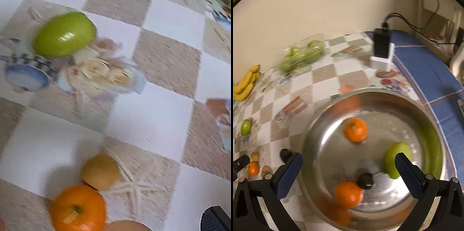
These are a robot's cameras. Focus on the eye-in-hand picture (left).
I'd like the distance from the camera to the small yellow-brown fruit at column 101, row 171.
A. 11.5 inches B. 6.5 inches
B
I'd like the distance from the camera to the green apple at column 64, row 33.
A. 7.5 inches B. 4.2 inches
A
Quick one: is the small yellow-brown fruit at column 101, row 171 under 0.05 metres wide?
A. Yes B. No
A
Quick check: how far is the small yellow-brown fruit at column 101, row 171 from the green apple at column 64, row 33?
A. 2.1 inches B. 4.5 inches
B
